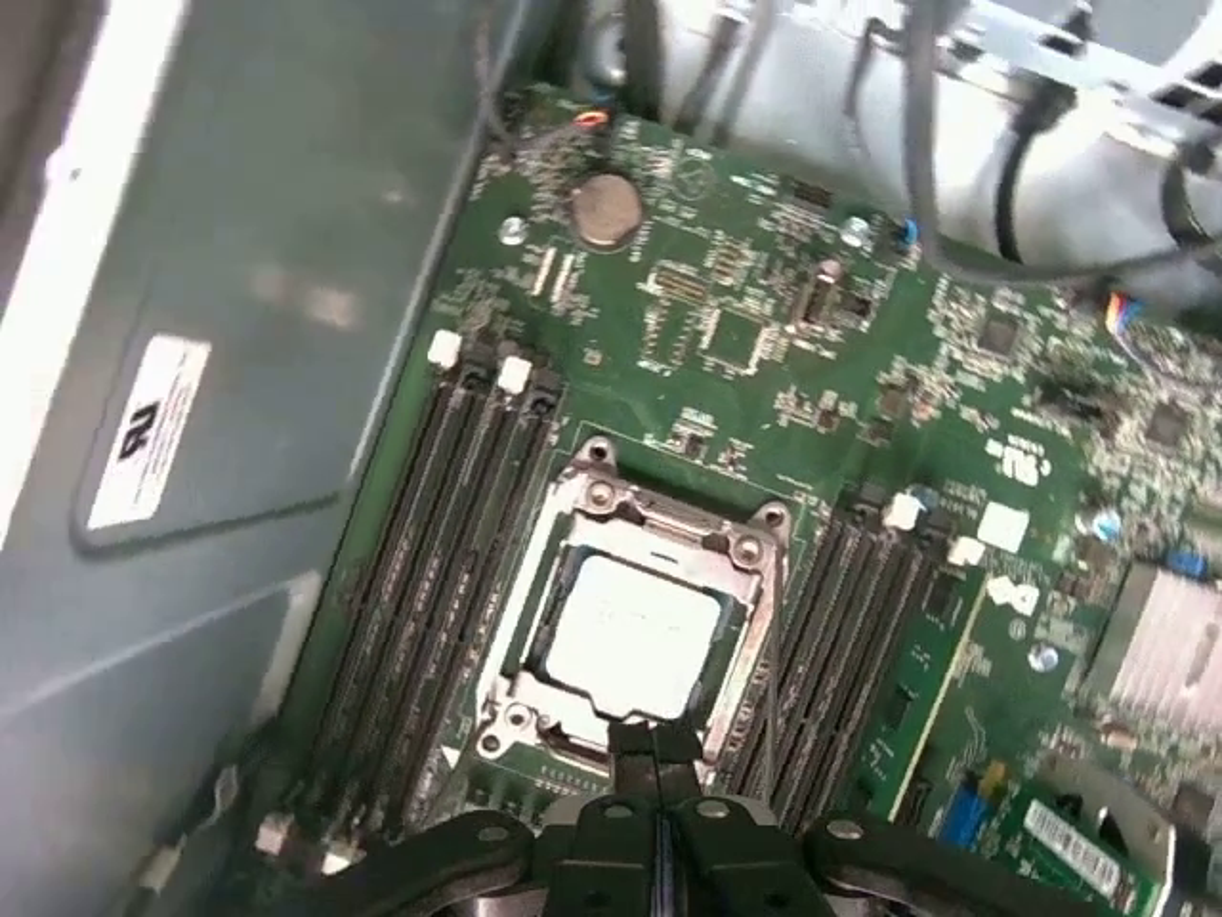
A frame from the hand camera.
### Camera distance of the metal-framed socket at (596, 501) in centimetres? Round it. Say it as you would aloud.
Twenty-two centimetres.

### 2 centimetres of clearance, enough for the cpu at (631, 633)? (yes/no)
No.

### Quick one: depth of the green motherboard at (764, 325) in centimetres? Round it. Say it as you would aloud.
Twenty-three centimetres.

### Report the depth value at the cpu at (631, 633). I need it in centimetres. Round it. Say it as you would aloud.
Twenty-two centimetres.

